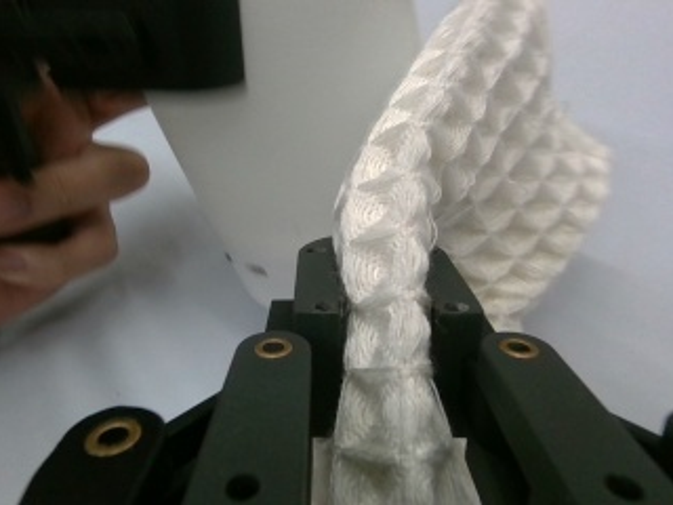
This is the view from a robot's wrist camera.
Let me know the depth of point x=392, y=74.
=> about 11.0 centimetres
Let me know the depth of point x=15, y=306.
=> about 18.4 centimetres
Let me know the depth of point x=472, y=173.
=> about 10.8 centimetres
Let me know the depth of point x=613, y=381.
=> about 13.6 centimetres
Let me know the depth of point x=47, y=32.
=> about 8.9 centimetres
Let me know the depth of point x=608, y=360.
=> about 14.0 centimetres
